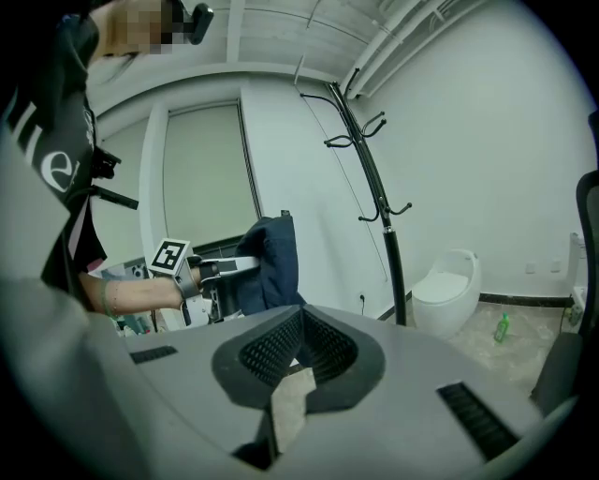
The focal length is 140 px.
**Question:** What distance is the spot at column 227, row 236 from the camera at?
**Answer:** ~41.0 in

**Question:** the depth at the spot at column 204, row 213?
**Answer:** ~38.8 in

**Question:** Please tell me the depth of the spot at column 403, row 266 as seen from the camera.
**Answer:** ~53.7 in

